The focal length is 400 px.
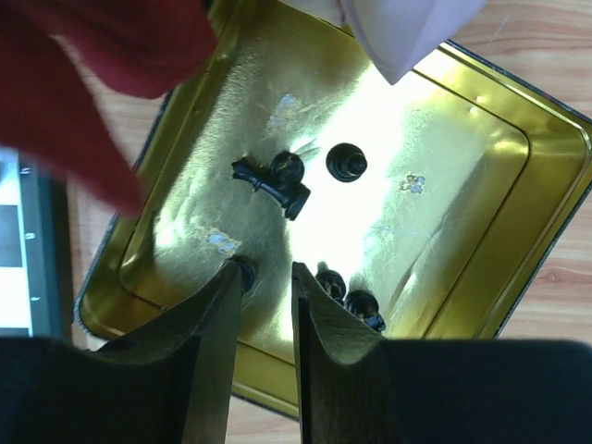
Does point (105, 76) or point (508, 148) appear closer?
point (105, 76)

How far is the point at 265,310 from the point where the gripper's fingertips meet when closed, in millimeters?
76

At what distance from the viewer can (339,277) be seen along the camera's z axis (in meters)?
0.218

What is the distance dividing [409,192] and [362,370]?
7.22 inches

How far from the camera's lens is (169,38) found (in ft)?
0.369

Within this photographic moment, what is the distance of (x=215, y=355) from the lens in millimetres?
91

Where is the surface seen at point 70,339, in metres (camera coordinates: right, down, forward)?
(-0.123, 0.064, 0.211)

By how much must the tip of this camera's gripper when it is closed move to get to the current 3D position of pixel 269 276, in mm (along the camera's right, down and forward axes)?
(-3, 11, 66)

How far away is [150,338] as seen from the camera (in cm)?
7.7

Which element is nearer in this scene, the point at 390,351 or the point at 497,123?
the point at 390,351

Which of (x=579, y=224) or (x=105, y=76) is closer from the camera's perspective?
(x=105, y=76)

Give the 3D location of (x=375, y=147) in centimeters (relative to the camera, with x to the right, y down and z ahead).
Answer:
(4.1, -3.8, 20.6)

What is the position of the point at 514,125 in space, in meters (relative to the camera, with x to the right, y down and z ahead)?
(0.113, -0.050, 0.208)

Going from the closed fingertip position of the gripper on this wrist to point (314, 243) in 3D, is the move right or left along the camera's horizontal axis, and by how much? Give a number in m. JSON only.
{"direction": "right", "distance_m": 0.021}

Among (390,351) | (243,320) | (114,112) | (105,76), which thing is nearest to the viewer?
(390,351)

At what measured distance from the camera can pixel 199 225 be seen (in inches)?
8.15

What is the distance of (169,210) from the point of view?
205 millimetres

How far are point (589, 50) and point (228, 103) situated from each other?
0.189m

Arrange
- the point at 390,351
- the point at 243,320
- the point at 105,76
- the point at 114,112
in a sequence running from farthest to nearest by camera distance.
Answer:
the point at 243,320, the point at 114,112, the point at 105,76, the point at 390,351

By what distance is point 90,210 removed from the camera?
20.5 centimetres

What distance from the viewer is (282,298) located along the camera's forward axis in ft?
0.716

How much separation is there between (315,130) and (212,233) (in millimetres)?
75

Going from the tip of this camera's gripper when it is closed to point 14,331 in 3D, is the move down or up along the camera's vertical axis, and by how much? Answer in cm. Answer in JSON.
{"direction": "down", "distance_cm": 3.7}

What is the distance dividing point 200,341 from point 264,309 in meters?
0.144

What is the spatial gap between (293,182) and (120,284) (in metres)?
0.106

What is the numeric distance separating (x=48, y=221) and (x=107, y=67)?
0.360ft

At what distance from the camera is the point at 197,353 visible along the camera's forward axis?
0.073m
